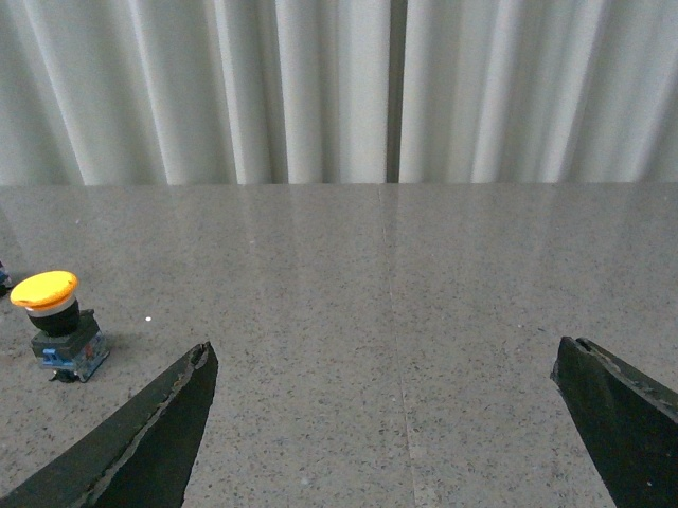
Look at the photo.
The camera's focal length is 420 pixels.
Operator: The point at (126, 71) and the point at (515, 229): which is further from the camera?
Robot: The point at (126, 71).
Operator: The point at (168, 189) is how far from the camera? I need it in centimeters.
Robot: About 63.9cm.
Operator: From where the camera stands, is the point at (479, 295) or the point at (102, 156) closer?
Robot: The point at (479, 295).
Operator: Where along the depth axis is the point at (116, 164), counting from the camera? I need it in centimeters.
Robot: About 67.2cm.
